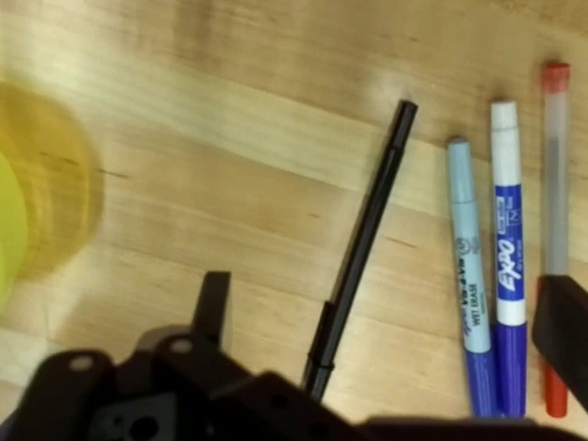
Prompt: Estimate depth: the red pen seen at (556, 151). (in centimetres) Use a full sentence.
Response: Seen from the camera, the red pen seen at (556, 151) lies at a depth of 22.0 cm.

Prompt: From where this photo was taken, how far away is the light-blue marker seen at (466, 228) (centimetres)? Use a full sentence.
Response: The camera is separated from the light-blue marker seen at (466, 228) by 22.0 cm.

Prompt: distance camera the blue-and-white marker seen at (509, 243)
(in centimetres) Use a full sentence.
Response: The camera is separated from the blue-and-white marker seen at (509, 243) by 22.0 cm.

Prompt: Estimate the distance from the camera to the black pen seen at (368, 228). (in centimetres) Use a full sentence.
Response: The black pen seen at (368, 228) is at a depth of 22.5 cm.

